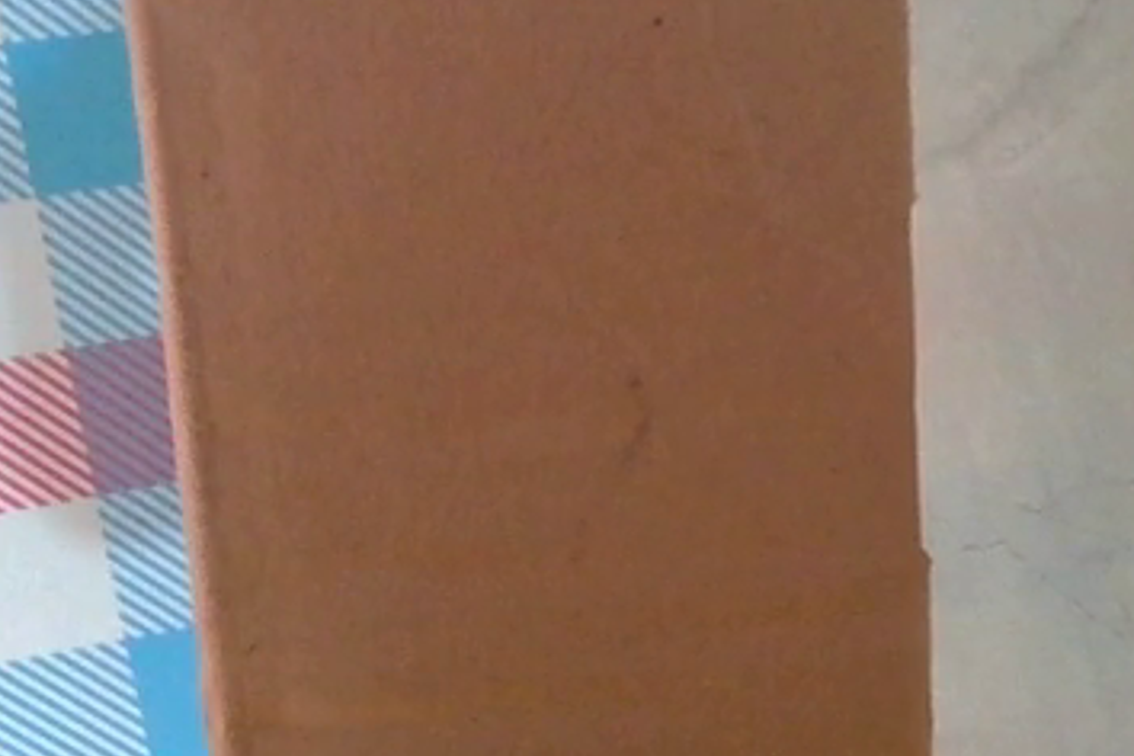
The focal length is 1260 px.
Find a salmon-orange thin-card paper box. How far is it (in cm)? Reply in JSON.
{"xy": [533, 155], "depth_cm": 6.8}
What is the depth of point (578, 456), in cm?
7.0
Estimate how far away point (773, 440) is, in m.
0.07
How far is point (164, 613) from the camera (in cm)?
74.6
